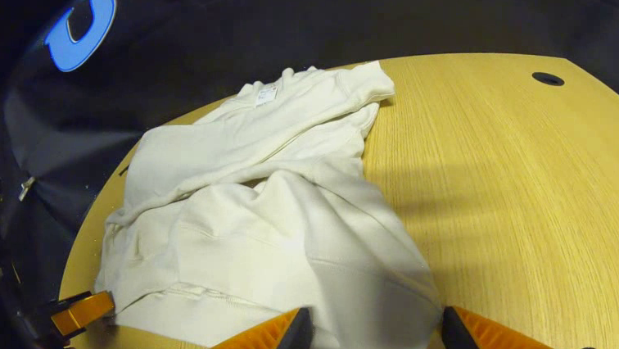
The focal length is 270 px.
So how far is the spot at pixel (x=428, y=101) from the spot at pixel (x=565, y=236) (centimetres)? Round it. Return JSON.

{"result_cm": 24}

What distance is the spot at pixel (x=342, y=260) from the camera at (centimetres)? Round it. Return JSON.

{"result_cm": 15}

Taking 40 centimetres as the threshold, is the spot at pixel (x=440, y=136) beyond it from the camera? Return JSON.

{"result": false}

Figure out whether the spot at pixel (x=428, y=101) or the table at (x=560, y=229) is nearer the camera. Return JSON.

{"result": "table at (x=560, y=229)"}

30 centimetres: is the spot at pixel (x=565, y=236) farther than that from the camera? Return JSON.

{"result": false}

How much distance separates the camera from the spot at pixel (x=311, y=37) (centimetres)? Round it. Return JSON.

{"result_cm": 42}

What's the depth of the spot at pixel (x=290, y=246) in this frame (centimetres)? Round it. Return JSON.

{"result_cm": 17}

